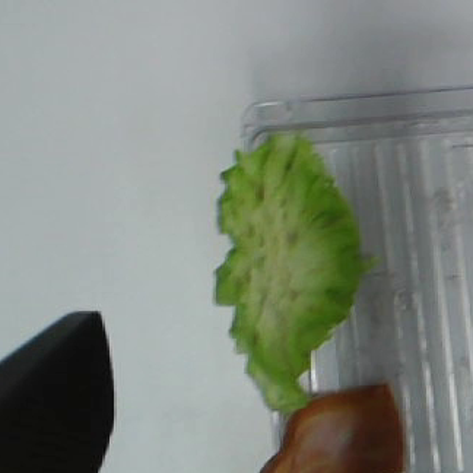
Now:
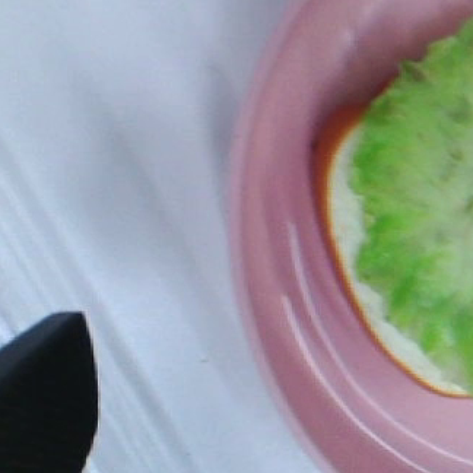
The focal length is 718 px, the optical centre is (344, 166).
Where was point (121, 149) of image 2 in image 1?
out of view
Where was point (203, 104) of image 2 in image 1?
out of view
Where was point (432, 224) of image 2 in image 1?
out of view
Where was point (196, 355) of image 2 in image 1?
out of view
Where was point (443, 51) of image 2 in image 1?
out of view
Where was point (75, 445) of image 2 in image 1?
on the gripper
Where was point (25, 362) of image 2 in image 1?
on the gripper
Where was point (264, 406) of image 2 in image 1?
out of view
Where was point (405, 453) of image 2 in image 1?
out of view
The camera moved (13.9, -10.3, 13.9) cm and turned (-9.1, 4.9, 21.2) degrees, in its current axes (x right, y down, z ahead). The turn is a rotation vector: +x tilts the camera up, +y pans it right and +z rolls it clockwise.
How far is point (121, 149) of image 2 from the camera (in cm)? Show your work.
Match in image 1: out of view, so can't triangulate
Depth ≈ 21.4 cm
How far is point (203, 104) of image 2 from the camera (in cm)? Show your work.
Match in image 1: out of view, so can't triangulate
Depth ≈ 21.7 cm
